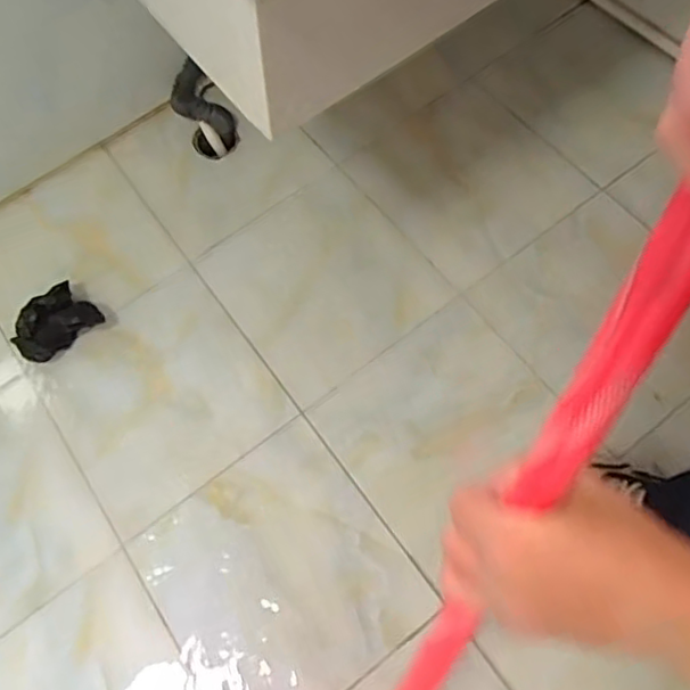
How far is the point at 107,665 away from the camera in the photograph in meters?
0.916

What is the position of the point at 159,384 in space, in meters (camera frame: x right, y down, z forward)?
(-0.271, 0.056, 1.032)

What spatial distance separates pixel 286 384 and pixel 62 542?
1.209ft

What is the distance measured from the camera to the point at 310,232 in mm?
1139

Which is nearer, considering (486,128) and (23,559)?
(23,559)

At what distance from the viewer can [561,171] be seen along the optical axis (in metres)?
1.184

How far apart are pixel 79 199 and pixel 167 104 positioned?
0.238 metres

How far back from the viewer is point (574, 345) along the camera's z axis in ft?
3.397

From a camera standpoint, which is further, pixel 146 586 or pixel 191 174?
pixel 191 174

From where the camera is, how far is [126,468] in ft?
3.251

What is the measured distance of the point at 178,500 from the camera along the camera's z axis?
38.80 inches

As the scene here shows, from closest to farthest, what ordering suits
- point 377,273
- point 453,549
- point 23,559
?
point 453,549
point 23,559
point 377,273

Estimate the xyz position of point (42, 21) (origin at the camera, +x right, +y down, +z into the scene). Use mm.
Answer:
(-427, -458, 913)

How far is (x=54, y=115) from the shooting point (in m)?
1.070

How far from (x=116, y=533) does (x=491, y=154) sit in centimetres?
82.5

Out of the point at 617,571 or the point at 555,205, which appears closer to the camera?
the point at 617,571

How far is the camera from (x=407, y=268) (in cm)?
110.9

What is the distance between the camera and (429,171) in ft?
3.878

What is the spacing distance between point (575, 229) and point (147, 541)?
767mm

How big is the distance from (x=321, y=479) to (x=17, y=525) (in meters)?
0.414

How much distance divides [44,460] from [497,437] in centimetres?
61.7

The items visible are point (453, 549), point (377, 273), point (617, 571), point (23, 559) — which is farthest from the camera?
point (377, 273)

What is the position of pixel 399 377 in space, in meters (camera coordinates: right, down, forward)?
(0.074, 0.042, 1.045)
